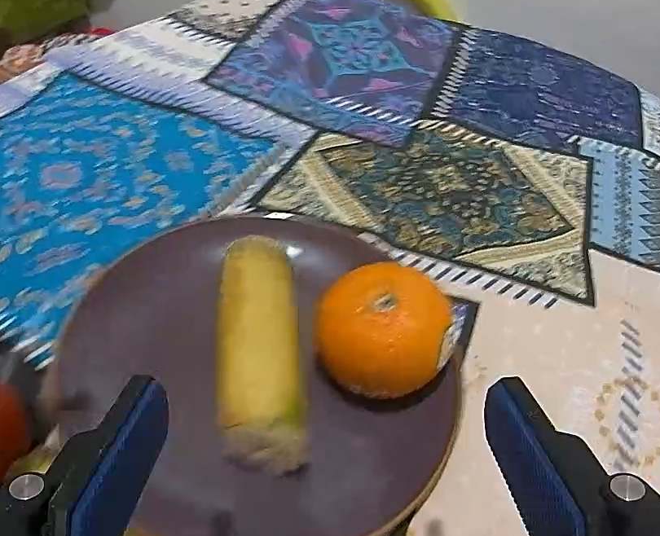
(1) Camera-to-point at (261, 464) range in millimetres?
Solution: 205
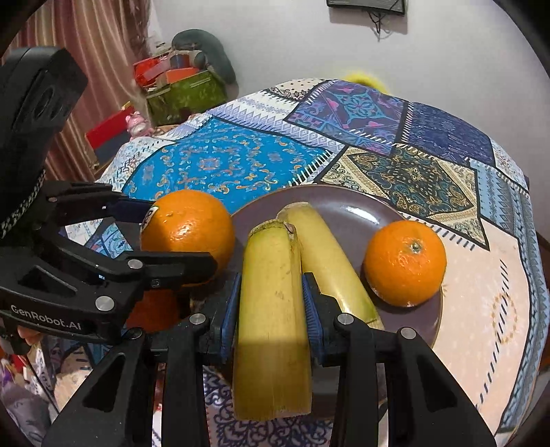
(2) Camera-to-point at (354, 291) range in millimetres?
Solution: 117
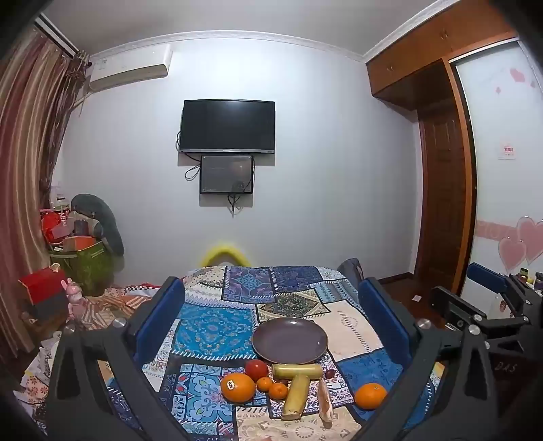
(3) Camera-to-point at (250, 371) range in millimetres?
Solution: 345
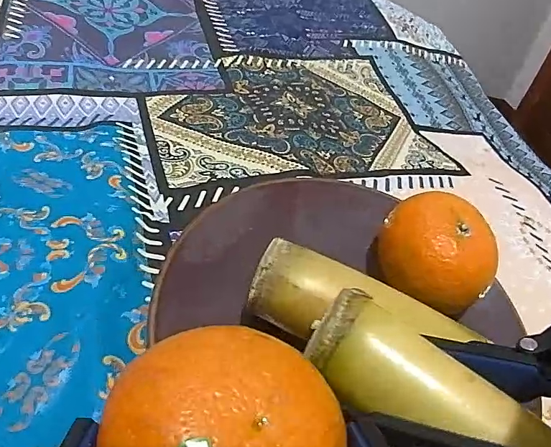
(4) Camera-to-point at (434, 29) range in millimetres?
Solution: 528
